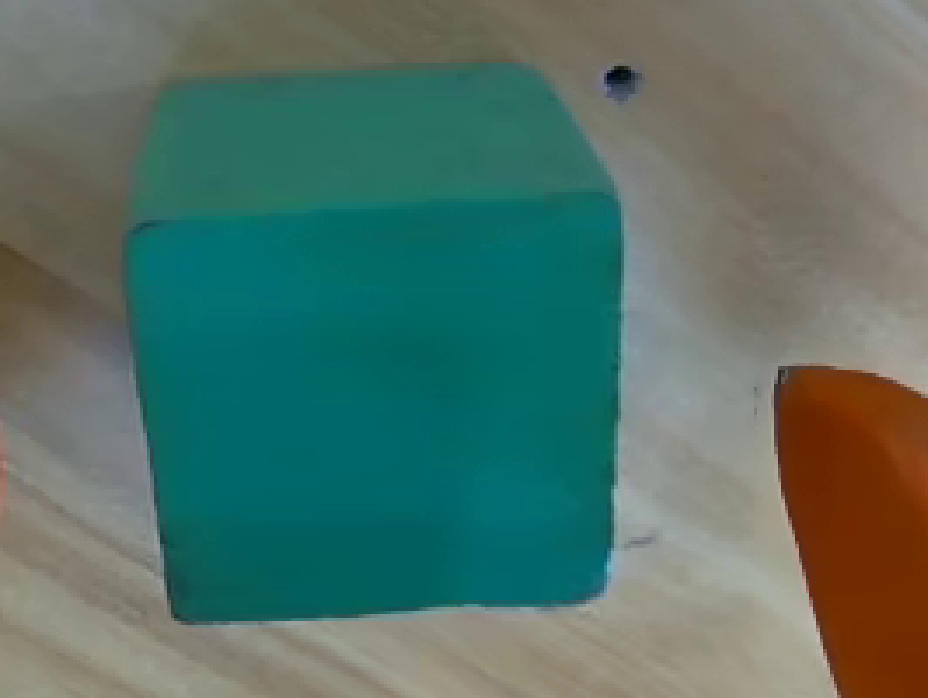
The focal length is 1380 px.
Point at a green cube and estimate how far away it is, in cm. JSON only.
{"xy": [371, 256], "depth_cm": 11.1}
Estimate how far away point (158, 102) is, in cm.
14.0
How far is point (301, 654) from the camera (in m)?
0.18
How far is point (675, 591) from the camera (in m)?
0.17
